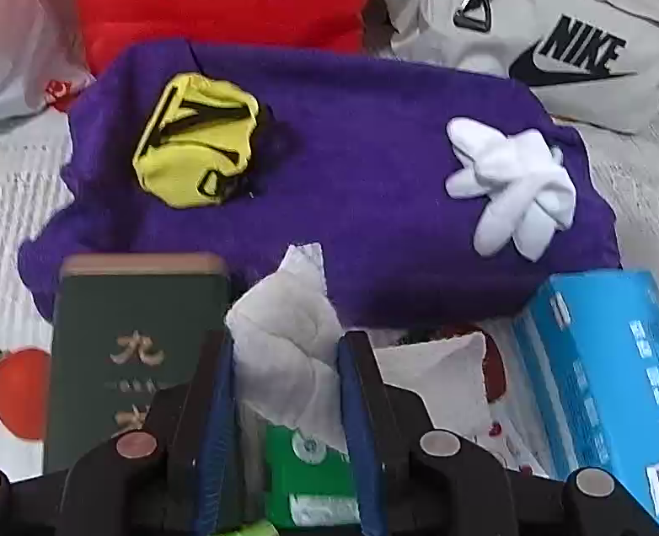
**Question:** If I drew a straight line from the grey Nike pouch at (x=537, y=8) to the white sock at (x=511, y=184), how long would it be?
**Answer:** 19.2cm

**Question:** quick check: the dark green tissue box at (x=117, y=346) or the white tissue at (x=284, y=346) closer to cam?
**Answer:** The white tissue

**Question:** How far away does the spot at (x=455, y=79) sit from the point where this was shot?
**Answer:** 39.9cm

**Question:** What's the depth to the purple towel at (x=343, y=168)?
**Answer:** 35.5cm

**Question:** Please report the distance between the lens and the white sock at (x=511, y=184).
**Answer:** 30.0cm

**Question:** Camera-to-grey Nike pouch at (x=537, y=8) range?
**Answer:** 37.3cm

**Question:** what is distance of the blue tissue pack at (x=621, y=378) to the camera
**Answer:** 23.6cm

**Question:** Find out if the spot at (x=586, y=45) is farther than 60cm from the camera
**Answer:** No

